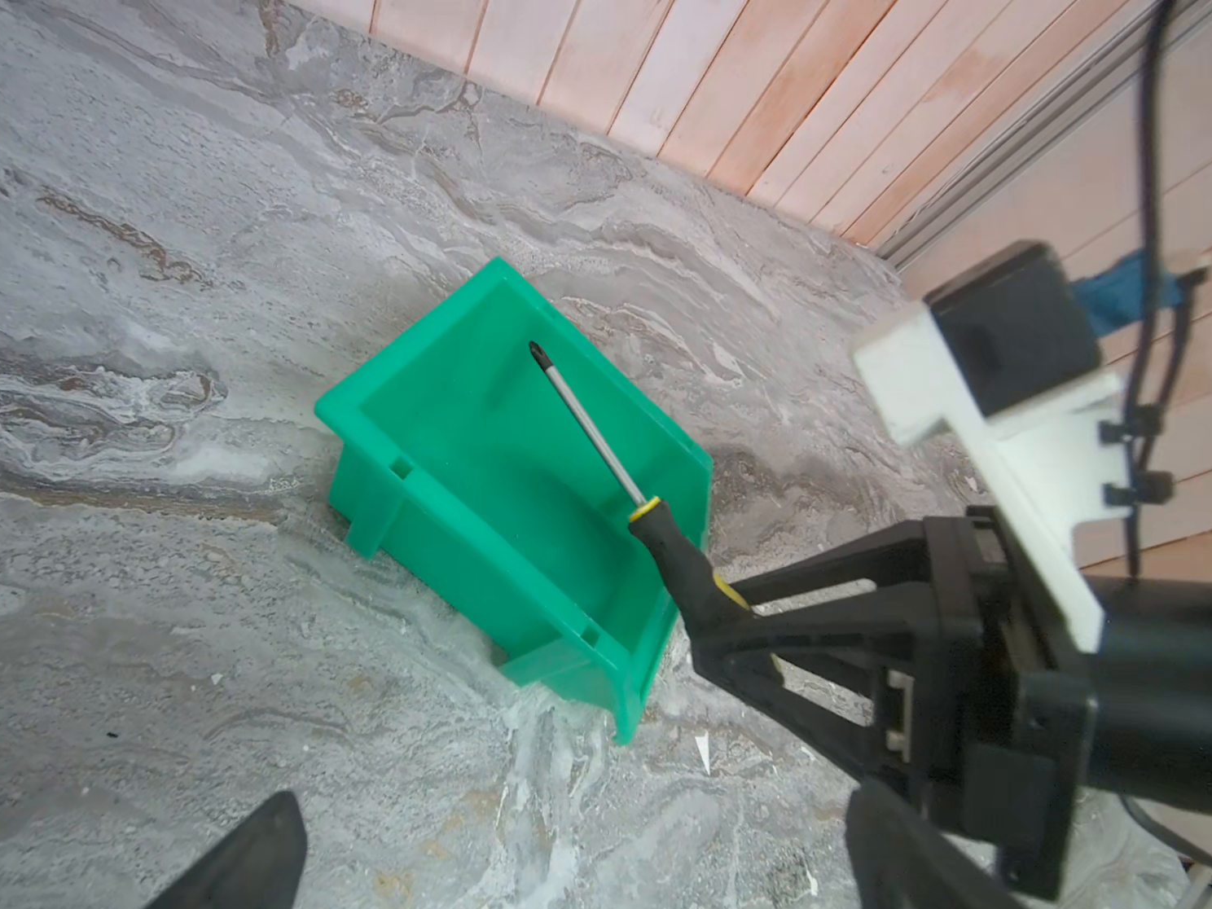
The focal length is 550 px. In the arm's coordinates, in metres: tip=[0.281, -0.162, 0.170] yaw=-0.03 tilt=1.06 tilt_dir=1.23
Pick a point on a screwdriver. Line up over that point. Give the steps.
Screwdriver: at (707, 602)
Where the gripper would land: (388, 818)
Gap right in the image ≈ 0.074 m
Gap up in the image ≈ 0.060 m
Image right, in the arm's axes = (cos(yaw), sin(yaw)) = (cos(-0.03), sin(-0.03)) = (1.000, -0.030)
Image up, in the arm's axes = (-sin(yaw), cos(yaw)) = (0.030, 1.000)
Move = gap right × image right + gap up × image up = 0.074 × (1.000, -0.030) + 0.060 × (0.030, 1.000) = (0.076, 0.058) m
New position = tip + move = (0.281, -0.162) + (0.076, 0.058) = (0.357, -0.104) m
Length of the move = √(0.076² + 0.058²) = 0.096 m
Already lined up (within 0.02 m)? 0.096 ≥ 0.02, so no
